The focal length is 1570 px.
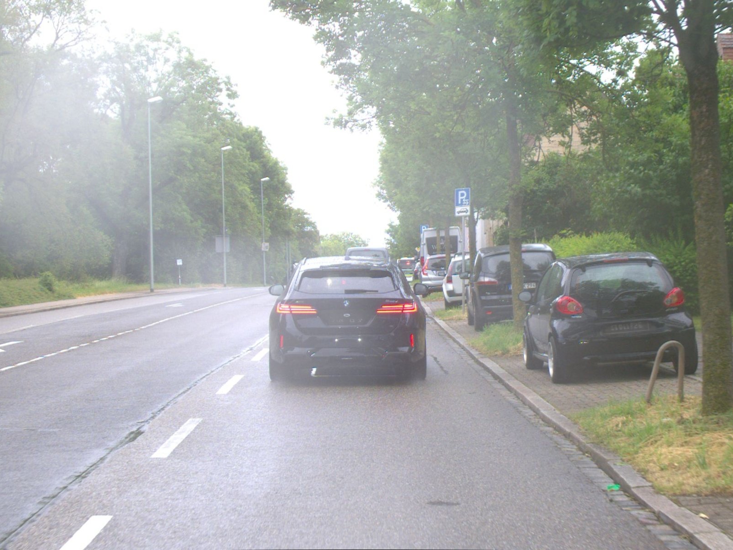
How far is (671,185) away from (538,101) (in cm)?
648

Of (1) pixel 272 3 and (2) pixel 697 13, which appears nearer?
(2) pixel 697 13

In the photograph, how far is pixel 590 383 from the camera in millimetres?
18123

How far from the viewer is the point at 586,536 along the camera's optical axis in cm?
860

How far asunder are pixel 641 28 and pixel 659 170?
19.1 m

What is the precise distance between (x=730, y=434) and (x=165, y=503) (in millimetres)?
4303

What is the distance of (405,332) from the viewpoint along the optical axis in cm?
1776

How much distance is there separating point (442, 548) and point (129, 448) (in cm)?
492

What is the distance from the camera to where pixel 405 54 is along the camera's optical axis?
2411cm

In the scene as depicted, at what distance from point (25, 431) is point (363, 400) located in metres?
4.90

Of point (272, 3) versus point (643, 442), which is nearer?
point (643, 442)

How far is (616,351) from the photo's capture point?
1769 centimetres

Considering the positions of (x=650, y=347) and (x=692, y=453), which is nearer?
(x=692, y=453)

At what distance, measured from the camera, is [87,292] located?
68.5 m

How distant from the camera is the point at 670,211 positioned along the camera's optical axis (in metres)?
32.0

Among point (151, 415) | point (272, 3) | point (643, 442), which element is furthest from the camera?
point (272, 3)

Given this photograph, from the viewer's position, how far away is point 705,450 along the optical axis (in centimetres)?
1116

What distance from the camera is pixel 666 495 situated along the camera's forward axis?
9.86m

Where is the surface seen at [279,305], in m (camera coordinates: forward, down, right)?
(17.85, 0.35, -0.99)

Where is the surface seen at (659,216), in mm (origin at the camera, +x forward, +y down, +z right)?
(31201, -1156, 5827)

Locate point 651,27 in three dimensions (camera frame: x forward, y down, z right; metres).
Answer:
(12.65, -1.98, 2.30)

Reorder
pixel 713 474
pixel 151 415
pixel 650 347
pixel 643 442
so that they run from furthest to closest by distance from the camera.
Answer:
pixel 650 347 > pixel 151 415 > pixel 643 442 > pixel 713 474

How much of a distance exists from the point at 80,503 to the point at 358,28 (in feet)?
53.9
